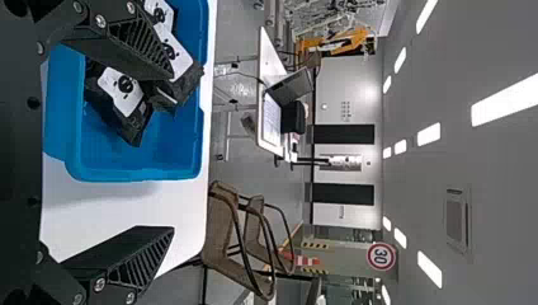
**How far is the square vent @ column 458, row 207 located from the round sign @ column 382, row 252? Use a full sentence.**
The straight-line distance between the square vent @ column 458, row 207 and the round sign @ column 382, row 252 is 142.0 centimetres.

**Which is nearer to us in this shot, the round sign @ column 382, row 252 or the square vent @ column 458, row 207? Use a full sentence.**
Looking at the round sign @ column 382, row 252 and the square vent @ column 458, row 207, what sits nearer the lens is the square vent.

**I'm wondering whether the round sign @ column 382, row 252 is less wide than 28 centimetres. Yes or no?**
No

